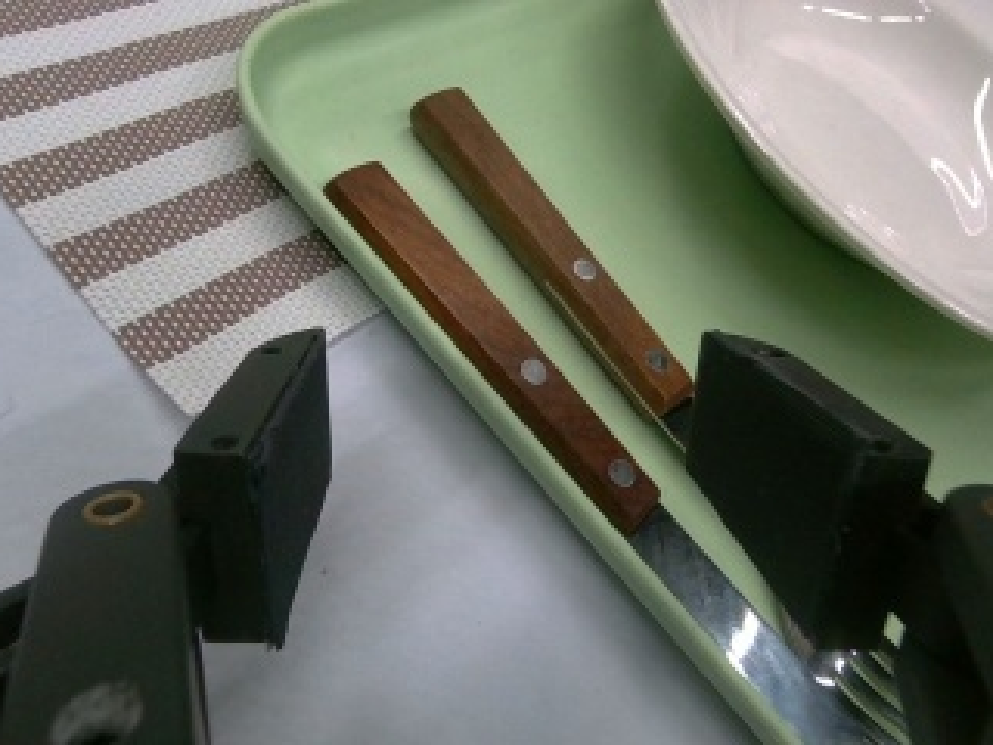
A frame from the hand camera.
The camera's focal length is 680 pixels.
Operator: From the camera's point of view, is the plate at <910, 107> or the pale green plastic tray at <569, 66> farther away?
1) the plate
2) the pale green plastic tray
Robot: 1
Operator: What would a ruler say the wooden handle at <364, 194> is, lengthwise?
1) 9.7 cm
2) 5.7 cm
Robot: 1
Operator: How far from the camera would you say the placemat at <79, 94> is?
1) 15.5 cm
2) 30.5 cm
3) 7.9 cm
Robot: 1
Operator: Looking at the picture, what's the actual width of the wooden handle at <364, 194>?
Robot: 1.3 cm.
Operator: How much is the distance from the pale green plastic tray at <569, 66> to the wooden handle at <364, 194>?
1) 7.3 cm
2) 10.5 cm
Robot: 2
